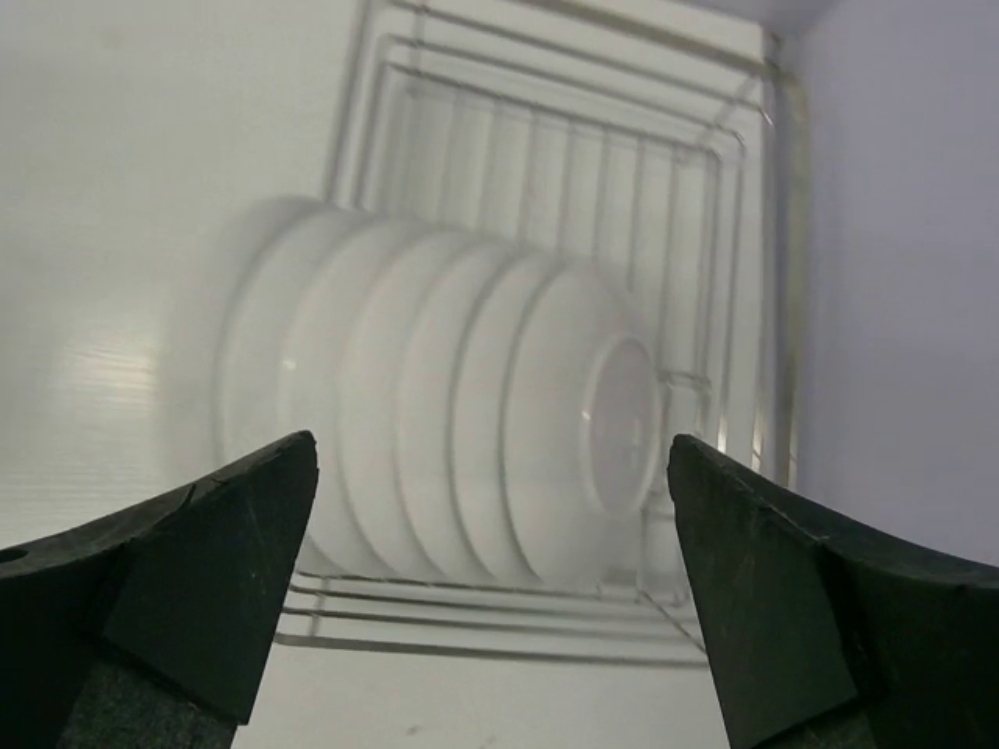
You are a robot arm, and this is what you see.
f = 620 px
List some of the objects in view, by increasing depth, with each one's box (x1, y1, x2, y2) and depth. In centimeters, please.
white bowl: [217, 201, 367, 462], 25.4 cm
white bowl: [278, 220, 426, 577], 26.4 cm
white bowl: [339, 234, 476, 580], 27.6 cm
white bowl: [396, 245, 518, 584], 28.4 cm
white bowl: [450, 254, 560, 585], 29.1 cm
metal dish rack: [276, 0, 809, 668], 51.4 cm

